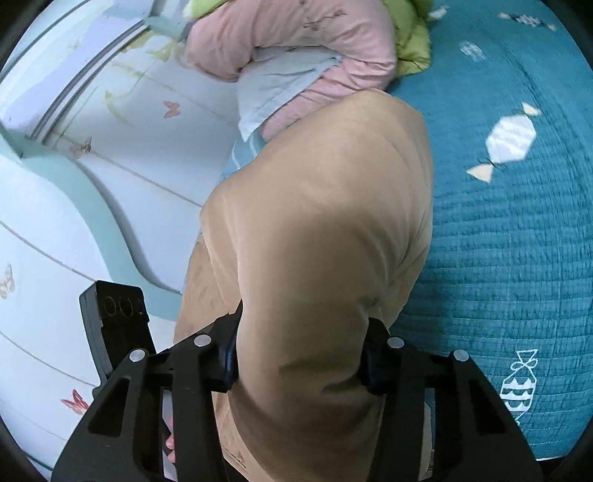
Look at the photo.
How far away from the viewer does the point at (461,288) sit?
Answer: approx. 7.5 in
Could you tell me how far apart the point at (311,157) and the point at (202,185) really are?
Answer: approx. 31.7 in
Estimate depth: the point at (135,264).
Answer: approx. 24.5 in
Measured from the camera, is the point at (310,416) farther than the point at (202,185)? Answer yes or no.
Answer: no
